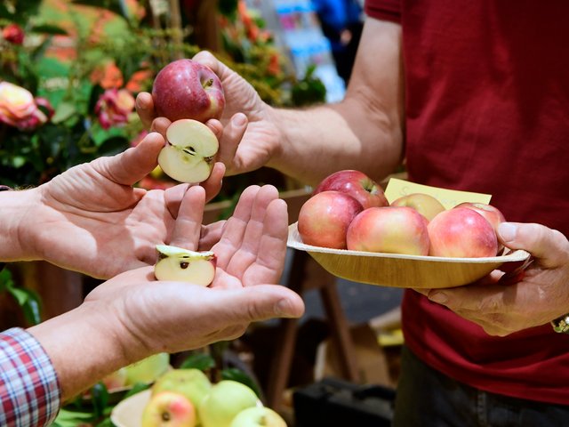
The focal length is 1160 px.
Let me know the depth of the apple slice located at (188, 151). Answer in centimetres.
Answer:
That's 112.4 centimetres.
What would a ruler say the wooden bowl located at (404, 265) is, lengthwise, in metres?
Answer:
Probably 0.215 metres.
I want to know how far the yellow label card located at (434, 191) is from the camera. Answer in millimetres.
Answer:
1211 millimetres, roughly.
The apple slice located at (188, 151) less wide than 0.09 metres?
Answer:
Yes.
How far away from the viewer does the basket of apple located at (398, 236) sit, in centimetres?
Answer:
Close to 109.5 centimetres.
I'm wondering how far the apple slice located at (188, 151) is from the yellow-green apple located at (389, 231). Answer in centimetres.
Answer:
20.9 centimetres or so.
